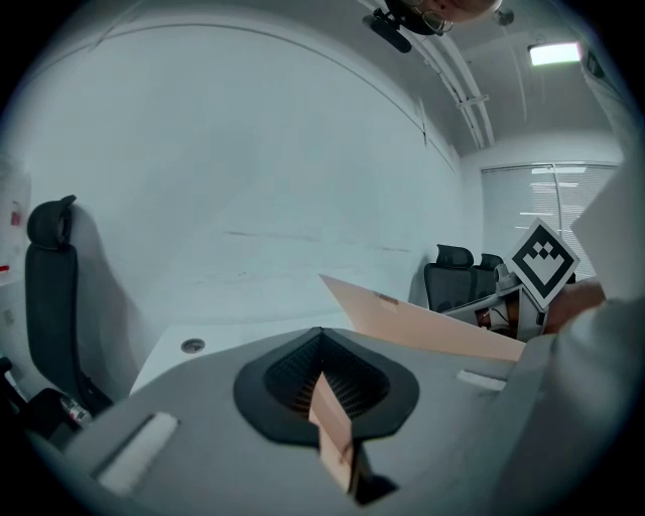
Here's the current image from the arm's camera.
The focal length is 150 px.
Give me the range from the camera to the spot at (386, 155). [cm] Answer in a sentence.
From the lens, the spot at (386, 155) is about 76.1 centimetres away.
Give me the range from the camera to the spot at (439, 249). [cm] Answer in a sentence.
From the lens, the spot at (439, 249) is about 92.9 centimetres away.
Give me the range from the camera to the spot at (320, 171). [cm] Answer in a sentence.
From the lens, the spot at (320, 171) is about 57.3 centimetres away.
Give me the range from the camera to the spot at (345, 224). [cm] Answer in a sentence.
From the lens, the spot at (345, 224) is about 65.2 centimetres away.
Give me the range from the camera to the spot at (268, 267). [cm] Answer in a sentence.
From the lens, the spot at (268, 267) is about 51.0 centimetres away.
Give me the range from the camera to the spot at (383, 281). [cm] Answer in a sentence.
From the lens, the spot at (383, 281) is about 81.2 centimetres away.
